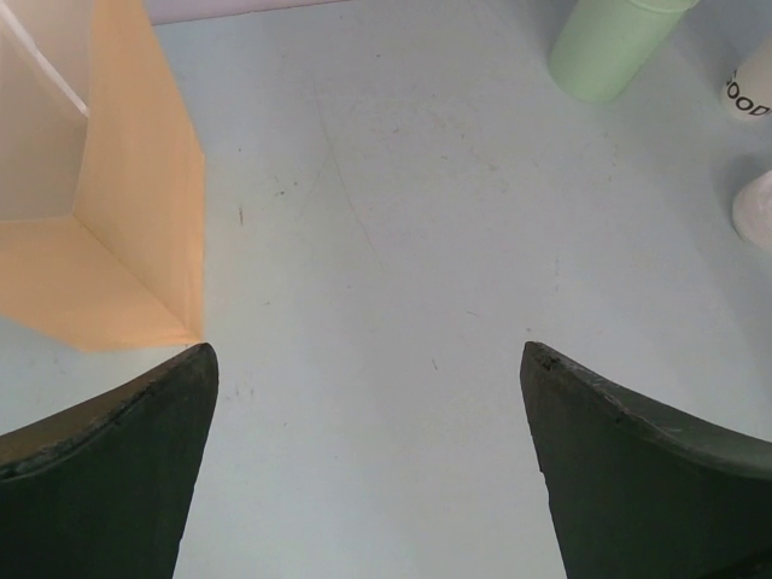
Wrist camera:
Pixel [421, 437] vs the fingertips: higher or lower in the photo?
lower
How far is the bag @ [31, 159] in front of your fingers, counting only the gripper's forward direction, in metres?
about 0.262 meters
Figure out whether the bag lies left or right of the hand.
left
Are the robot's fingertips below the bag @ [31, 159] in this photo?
yes
